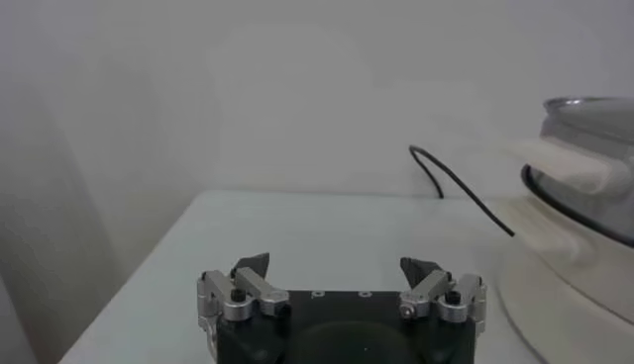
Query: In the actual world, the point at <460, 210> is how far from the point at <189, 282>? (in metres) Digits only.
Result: 0.452
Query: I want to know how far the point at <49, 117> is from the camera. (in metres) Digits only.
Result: 0.541
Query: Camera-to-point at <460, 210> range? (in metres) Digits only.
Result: 0.575
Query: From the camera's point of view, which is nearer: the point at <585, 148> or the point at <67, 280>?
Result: point at <585, 148>
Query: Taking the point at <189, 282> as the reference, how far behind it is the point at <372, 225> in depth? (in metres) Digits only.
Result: 0.140
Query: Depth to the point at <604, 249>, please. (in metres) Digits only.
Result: 0.233
